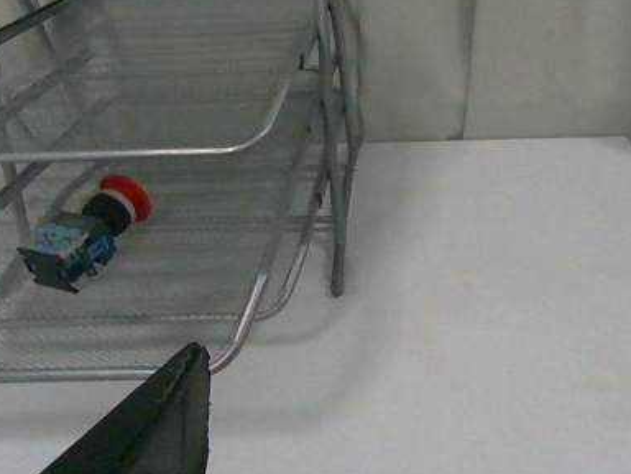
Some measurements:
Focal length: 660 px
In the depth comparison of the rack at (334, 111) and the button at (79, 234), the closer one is the button.
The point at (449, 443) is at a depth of 15.8 inches.
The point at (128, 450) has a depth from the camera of 3.2 inches.
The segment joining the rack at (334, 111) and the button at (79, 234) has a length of 8.9 inches.
